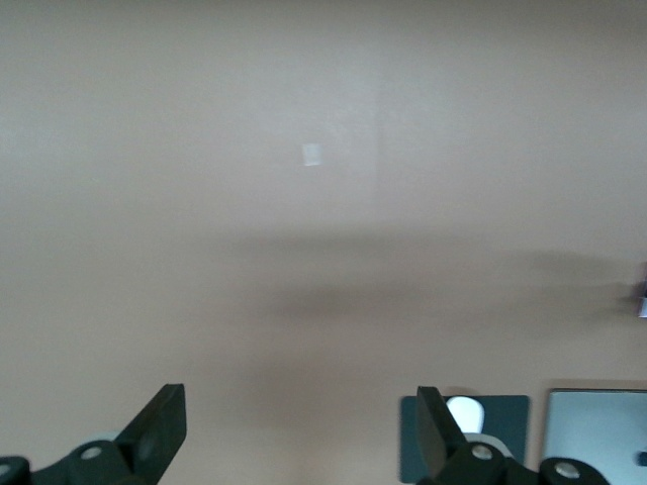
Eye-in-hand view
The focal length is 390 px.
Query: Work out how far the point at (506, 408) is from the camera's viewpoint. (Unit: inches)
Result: In this image, the depth of the point at (506, 408) is roughly 24.2 inches.
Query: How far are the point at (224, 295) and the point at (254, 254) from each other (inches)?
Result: Measured in 3D, the distance from the point at (224, 295) to the point at (254, 254) is 3.2 inches.
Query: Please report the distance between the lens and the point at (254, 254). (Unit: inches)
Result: In camera coordinates, the point at (254, 254) has a depth of 23.3 inches.
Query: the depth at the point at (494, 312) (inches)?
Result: Relative to the camera, the point at (494, 312) sits at a depth of 23.3 inches.
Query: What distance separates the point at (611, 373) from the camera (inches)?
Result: The estimated depth of the point at (611, 373) from the camera is 23.7 inches.
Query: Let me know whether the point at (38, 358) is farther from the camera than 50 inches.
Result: No.
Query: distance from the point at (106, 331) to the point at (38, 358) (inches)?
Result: The distance from the point at (106, 331) to the point at (38, 358) is 5.2 inches.
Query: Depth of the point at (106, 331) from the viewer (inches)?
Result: From the lens, the point at (106, 331) is about 24.8 inches away.
